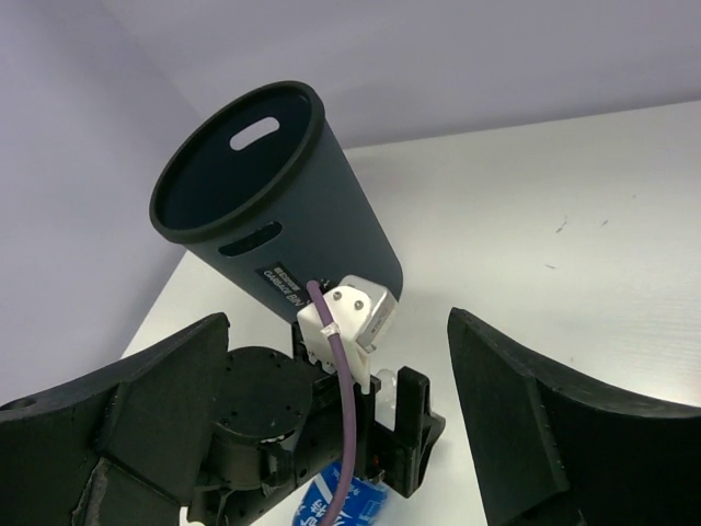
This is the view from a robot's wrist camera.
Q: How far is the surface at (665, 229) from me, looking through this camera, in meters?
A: The surface at (665, 229) appears at a camera distance of 0.436 meters.
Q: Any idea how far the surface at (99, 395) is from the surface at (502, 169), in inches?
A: The estimated distance from the surface at (502, 169) to the surface at (99, 395) is 23.0 inches.
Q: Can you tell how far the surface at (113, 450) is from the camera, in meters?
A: The depth of the surface at (113, 450) is 0.079 meters.
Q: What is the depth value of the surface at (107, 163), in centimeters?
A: The distance between the lens and the surface at (107, 163) is 72.8 centimeters.
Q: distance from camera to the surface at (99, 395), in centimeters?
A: The depth of the surface at (99, 395) is 7.8 centimeters.
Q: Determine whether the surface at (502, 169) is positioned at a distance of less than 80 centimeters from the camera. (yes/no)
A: yes
